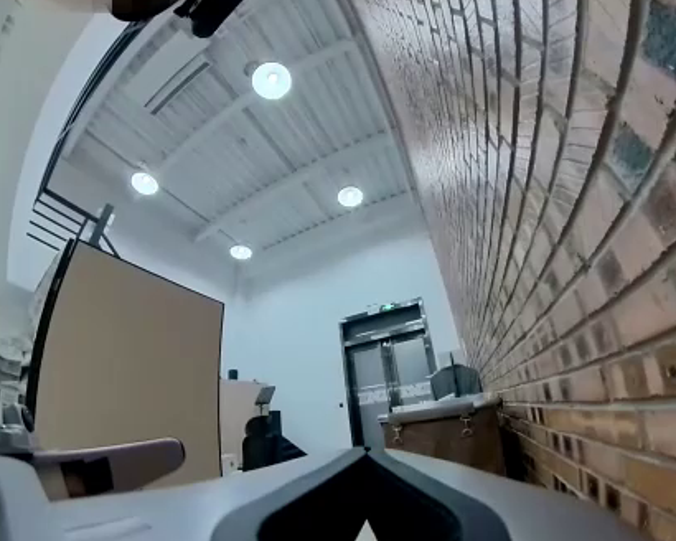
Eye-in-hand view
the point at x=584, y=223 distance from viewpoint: 0.7 feet
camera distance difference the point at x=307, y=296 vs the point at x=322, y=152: 3.3 feet
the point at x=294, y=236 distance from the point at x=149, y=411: 20.7 feet
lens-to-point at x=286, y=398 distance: 16.6 feet
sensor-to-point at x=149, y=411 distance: 2.9 feet
